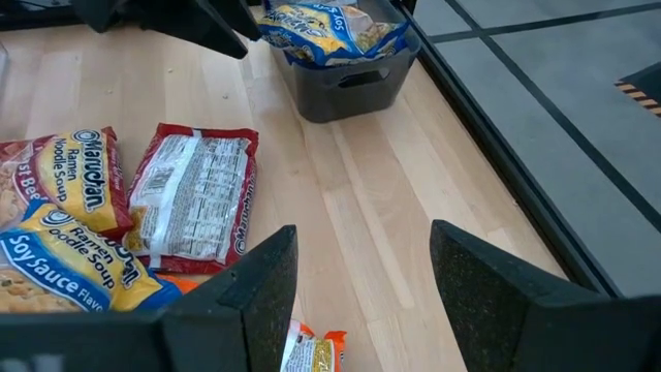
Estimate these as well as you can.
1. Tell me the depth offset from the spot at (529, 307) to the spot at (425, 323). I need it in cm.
About 22 cm
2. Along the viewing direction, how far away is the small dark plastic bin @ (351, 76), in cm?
About 34 cm
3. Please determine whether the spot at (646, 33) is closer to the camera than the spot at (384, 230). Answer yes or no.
No
